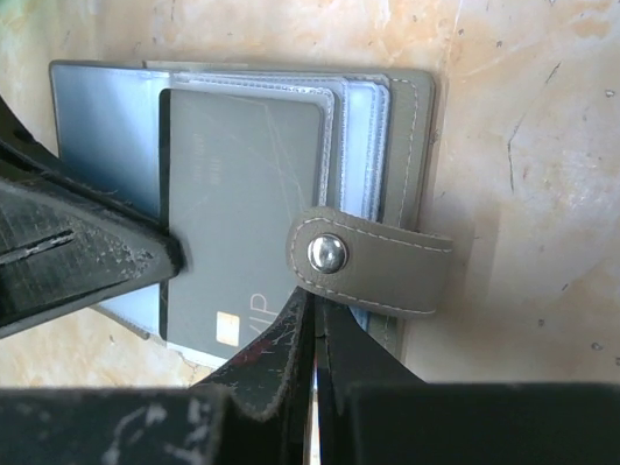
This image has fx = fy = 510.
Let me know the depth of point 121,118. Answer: around 0.180 m
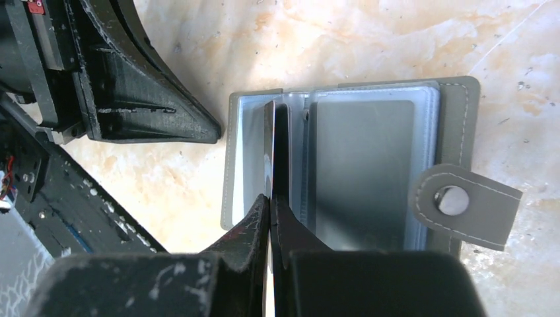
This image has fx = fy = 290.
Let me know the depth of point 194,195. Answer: around 0.237 m
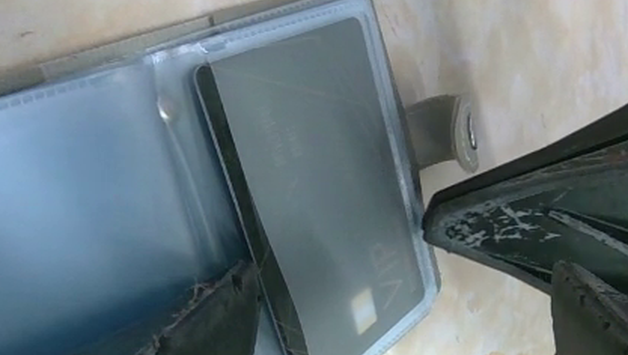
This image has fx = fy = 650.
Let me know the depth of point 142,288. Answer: around 0.134 m
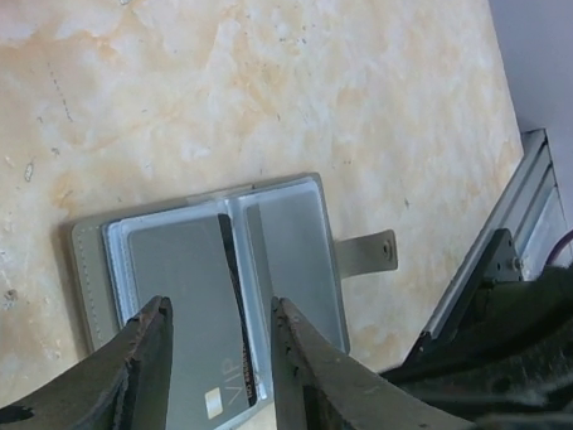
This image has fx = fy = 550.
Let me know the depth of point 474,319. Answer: around 0.438 m
